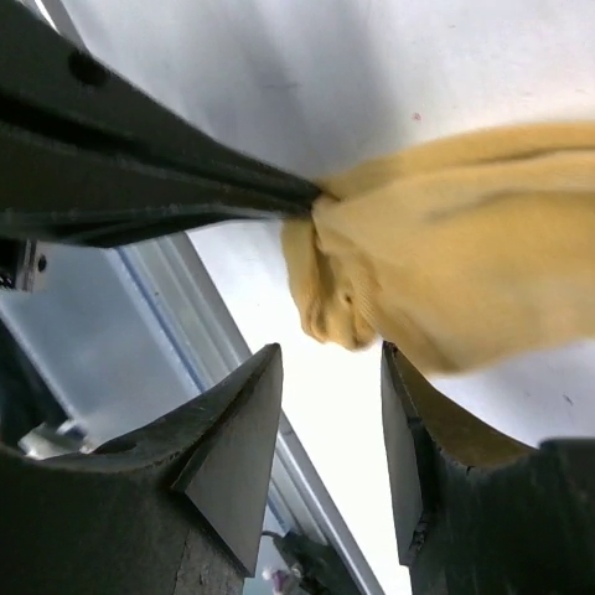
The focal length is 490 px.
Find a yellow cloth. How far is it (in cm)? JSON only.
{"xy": [476, 248], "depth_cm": 13.6}
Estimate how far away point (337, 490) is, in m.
0.291
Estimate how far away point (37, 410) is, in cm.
98.9
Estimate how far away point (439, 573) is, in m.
0.070
